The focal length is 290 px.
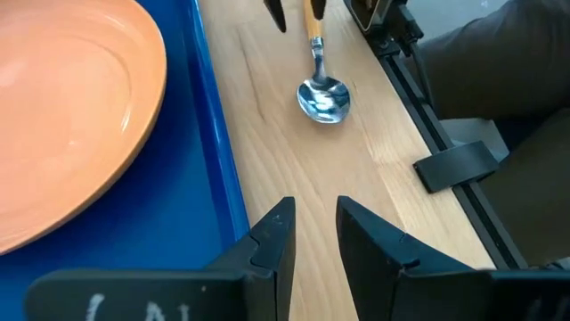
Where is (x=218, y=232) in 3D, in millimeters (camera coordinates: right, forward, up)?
(-49, 206, -49)

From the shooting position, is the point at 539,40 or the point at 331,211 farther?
the point at 539,40

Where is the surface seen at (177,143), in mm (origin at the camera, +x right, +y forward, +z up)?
(-91, 238, 17)

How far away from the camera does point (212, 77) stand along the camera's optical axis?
24.3 centimetres

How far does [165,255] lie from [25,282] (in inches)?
3.59

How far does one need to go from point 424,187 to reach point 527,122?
467 millimetres

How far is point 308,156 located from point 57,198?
19.1 centimetres

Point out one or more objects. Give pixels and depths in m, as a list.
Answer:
- black frame rail [443, 135]: 0.240 m

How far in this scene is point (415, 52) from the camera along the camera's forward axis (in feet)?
0.817

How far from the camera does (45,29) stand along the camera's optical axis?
28.0cm

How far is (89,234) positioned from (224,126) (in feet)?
0.408

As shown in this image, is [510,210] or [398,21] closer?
[398,21]

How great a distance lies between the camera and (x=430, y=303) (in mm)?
47

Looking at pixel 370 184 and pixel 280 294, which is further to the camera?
pixel 370 184

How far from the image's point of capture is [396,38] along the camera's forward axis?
260 mm

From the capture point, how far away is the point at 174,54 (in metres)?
0.281

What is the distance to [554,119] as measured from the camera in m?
0.463

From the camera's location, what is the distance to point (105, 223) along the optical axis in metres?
0.209
